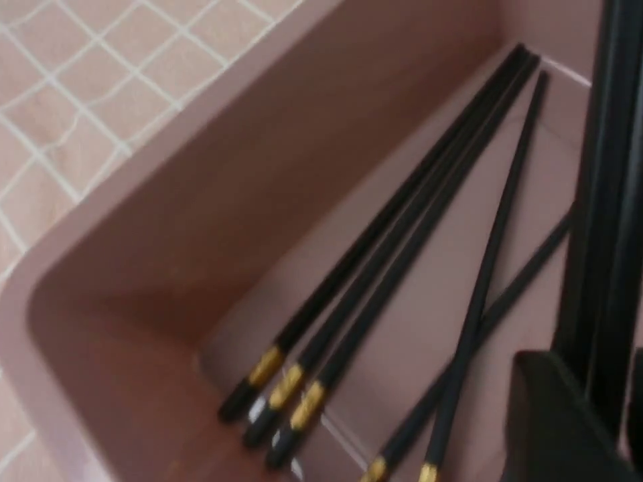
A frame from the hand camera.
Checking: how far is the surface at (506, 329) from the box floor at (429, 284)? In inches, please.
1.7 in.
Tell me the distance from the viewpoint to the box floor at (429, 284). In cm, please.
29.4 cm.
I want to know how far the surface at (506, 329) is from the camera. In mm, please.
272 mm.
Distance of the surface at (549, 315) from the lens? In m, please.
0.269 m.
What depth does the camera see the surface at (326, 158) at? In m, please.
0.304 m.
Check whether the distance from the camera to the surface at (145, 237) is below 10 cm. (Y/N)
N.
